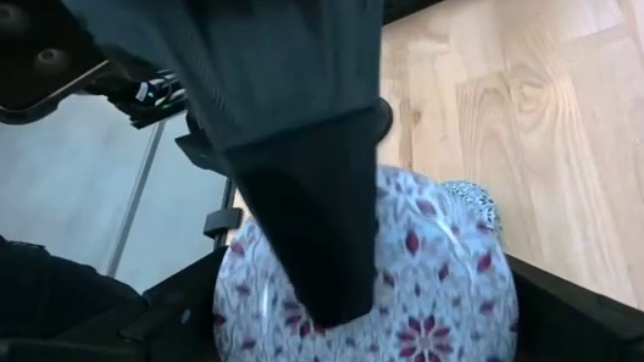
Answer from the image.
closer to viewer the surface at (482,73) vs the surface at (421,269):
surface at (421,269)
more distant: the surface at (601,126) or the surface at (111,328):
surface at (601,126)
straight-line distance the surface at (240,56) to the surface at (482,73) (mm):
374
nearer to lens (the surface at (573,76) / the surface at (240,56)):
surface at (240,56)
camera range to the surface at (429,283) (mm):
74
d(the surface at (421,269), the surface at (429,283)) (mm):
3
